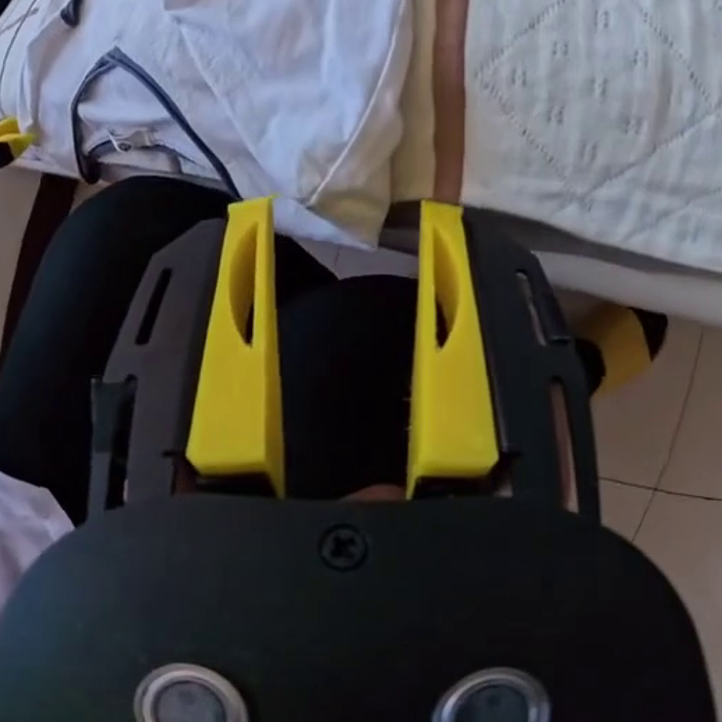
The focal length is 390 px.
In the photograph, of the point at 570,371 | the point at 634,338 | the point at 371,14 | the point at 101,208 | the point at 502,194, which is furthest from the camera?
the point at 634,338

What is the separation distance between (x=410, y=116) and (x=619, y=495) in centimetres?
69.7

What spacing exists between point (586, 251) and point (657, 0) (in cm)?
11.0

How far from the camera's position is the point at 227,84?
0.135m

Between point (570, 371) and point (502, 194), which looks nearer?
point (570, 371)

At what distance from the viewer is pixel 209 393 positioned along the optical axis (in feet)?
0.233

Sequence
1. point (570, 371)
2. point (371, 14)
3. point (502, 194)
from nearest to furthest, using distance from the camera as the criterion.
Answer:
1. point (570, 371)
2. point (371, 14)
3. point (502, 194)

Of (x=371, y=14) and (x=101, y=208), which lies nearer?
(x=371, y=14)

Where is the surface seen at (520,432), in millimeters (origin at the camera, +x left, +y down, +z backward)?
(-29, 14, -69)

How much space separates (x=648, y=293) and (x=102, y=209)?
0.305 meters

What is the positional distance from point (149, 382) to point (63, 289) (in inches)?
7.32

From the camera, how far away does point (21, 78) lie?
0.222 meters

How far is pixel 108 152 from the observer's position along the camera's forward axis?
23.1 cm

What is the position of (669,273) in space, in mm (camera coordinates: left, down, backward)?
(-142, -30, -144)

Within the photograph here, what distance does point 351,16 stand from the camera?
103 mm

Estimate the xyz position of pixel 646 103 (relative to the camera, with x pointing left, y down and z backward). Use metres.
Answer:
(-0.094, -0.075, -0.086)

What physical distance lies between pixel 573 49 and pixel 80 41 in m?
0.323

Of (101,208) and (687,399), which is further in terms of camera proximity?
(687,399)

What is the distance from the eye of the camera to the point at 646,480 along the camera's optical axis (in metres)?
0.562

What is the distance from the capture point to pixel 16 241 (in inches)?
37.84

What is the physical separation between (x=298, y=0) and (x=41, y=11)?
40.2 centimetres

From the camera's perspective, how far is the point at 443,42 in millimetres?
102

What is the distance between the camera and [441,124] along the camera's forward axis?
0.126 meters
